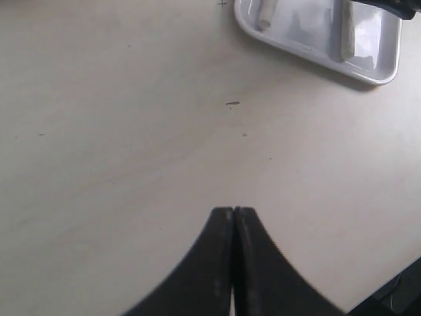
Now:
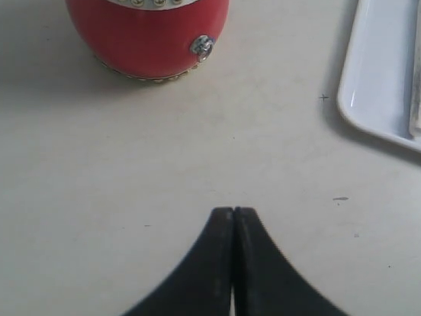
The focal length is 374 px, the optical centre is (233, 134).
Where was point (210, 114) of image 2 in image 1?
[103, 19]
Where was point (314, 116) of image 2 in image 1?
[212, 23]
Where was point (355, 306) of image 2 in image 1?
[238, 192]
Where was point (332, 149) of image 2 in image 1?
[228, 56]
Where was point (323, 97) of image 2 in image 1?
[222, 3]
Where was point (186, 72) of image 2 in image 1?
out of view
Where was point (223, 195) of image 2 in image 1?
[120, 103]
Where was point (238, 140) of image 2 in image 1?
[134, 48]
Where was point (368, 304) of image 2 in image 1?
[250, 190]
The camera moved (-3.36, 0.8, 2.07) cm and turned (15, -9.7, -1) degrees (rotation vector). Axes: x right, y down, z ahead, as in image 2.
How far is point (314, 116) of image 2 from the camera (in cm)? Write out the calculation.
Match in image 1: (212, 23)
Lens distortion: small
With the camera's turn undone = (212, 23) rotated by (-15, 9.7, 1) degrees = (276, 124)
Disparity in x = 276 − 314 = -38 px
Pixels from centre = 276 − 233 = 43 px
Depth = (focal length × move right − pixels from centre × move ahead) / disparity = (374 × (-3.36) − 43 × 2.07) / (-38) = (-1256.64 − 89.01) / (-38) = -1345.65 / (-38) = 35.4 cm
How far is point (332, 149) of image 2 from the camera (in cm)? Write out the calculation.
Match in image 1: (228, 56)
Lens distortion: small
With the camera's turn undone = (228, 56) rotated by (-15, 9.7, 1) degrees = (292, 155)
Disparity in x = 292 − 332 = -40 px
Pixels from centre = 292 − 233 = 59 px
Depth = (focal length × move right − pixels from centre × move ahead) / disparity = (374 × (-3.36) − 59 × 2.07) / (-40) = (-1256.64 − 122.13) / (-40) = -1378.77 / (-40) = 34.5 cm
